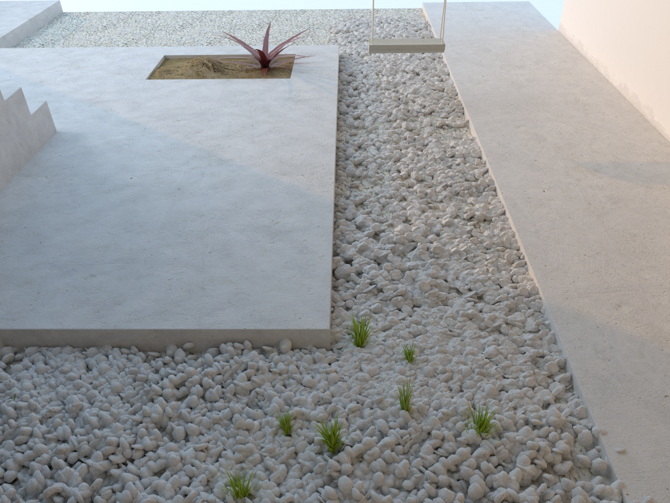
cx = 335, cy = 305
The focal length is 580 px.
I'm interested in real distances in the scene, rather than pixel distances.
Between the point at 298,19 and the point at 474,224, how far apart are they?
3882 millimetres

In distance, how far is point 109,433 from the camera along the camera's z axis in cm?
177

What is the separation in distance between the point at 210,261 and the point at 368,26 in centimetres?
391

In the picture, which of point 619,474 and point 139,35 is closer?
point 619,474

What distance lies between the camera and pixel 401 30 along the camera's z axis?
5.16 metres

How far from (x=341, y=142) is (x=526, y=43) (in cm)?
233

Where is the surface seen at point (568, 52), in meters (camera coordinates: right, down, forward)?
(1.85, -2.01, 4.59)

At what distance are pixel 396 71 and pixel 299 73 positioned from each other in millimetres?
782

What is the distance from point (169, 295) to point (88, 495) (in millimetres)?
816

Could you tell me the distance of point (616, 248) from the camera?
2506 millimetres

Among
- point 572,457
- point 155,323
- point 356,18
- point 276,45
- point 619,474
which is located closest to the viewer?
point 619,474

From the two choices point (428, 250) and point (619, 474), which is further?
point (428, 250)

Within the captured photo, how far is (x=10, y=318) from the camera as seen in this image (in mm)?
2113

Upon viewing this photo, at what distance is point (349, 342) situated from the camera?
210 centimetres

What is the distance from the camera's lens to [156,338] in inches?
82.3

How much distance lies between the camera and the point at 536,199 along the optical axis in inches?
112

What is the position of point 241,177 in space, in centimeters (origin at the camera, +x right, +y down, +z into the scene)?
(-48, -65, 292)

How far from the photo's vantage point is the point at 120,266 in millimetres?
2354

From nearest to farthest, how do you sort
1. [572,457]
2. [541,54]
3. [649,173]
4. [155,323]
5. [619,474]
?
[619,474], [572,457], [155,323], [649,173], [541,54]

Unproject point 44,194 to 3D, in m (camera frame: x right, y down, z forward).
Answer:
(-1.42, -0.54, 2.82)

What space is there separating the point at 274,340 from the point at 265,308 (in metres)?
0.13

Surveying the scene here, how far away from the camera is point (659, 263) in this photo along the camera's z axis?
242 centimetres
